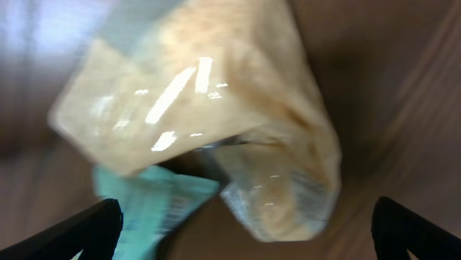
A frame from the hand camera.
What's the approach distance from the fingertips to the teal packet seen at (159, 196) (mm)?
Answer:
41
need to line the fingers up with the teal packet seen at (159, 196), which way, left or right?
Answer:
left
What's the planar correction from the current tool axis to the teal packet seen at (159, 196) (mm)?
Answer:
44 left, then 28 down
